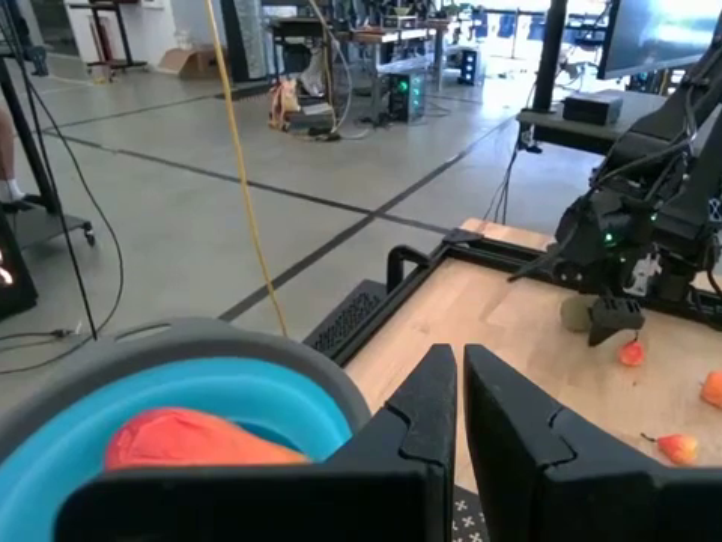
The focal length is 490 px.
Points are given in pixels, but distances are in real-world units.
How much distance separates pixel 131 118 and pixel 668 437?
5.65 metres

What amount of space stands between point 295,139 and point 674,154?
14.222 ft

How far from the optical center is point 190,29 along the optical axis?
6.47 m

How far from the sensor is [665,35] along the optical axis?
1.06 m

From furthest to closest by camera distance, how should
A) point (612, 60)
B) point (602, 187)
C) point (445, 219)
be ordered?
1. point (445, 219)
2. point (612, 60)
3. point (602, 187)

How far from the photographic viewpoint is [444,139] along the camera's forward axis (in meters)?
4.58

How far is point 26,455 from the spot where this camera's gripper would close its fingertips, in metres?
0.27

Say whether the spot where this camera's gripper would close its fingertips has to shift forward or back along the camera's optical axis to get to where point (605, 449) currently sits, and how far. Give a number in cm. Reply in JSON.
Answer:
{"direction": "back", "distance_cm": 4.9}

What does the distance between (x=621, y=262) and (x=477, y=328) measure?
212 mm

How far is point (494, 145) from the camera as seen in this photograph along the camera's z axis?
439.0cm

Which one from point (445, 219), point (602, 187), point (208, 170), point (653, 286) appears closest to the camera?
point (602, 187)

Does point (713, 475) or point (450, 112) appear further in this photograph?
point (450, 112)

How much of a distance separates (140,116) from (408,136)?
2.75m

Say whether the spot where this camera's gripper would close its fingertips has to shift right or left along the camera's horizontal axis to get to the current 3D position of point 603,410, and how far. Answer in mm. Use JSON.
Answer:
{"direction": "right", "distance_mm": 263}

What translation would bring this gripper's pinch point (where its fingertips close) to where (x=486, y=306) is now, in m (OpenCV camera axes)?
(0.172, 0.034, 0.622)

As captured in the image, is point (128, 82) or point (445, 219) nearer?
point (445, 219)

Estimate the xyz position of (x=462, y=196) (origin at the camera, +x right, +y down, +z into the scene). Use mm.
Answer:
(723, -525, 3391)

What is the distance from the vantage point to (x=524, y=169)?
3.84 metres

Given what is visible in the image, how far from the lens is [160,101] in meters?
5.69

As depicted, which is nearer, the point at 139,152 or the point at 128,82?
the point at 139,152

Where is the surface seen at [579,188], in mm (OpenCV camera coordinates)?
(1623, -608, 3460)

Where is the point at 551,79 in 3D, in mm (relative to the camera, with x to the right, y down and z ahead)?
(488, -491, 1202)

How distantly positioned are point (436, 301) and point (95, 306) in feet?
6.69

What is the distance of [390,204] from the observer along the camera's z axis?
3298 millimetres

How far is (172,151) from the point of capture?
422.8cm

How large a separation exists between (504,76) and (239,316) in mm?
5116

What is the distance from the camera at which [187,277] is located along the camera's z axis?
250.6cm
